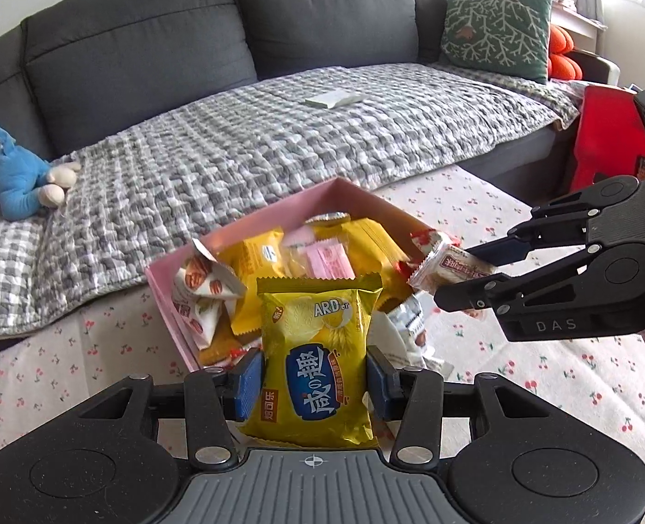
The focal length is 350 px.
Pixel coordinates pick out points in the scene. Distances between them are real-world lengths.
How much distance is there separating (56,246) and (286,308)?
401mm

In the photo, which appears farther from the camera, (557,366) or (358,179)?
(358,179)

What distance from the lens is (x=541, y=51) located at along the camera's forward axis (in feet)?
2.527

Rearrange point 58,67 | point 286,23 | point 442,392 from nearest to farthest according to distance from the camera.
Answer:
1. point 442,392
2. point 58,67
3. point 286,23

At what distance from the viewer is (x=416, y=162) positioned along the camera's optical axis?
48.5cm

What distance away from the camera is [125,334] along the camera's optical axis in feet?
1.032

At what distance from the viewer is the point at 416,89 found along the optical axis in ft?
2.089

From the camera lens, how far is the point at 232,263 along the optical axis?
325 mm

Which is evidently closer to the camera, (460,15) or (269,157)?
(269,157)

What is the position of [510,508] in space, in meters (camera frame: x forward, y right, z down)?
(0.040, 0.032, 0.041)

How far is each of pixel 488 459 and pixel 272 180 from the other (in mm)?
406

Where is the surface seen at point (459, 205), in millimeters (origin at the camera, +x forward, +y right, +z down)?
(437, 186, -76)

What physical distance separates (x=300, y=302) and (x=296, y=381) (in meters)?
0.035

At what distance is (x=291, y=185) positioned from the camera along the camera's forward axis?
0.425 metres

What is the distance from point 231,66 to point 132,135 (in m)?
0.319

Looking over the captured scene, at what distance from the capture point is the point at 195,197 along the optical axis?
399 millimetres

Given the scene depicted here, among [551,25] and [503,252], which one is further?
[551,25]

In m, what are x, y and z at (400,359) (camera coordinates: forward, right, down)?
(0.218, 0.052, 0.064)

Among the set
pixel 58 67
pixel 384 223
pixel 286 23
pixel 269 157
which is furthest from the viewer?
pixel 286 23

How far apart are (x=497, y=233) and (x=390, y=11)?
2.949ft

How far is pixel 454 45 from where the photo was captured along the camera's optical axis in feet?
3.013

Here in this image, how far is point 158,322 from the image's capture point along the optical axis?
12.83 inches

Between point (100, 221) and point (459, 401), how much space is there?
17.30 inches
